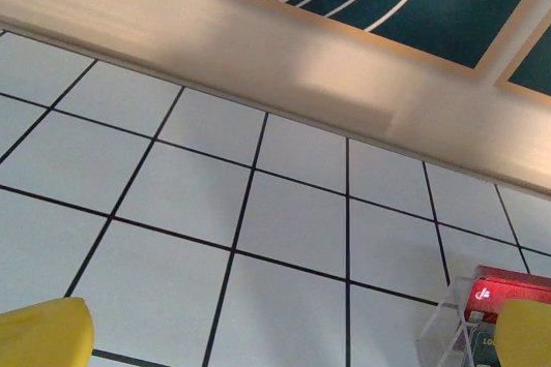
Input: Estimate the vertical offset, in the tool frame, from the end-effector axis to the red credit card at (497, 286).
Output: Move the gripper 12.9 cm down.
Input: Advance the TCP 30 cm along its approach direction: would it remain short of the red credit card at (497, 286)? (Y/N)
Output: N
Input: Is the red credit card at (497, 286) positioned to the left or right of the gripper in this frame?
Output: Easy: right.
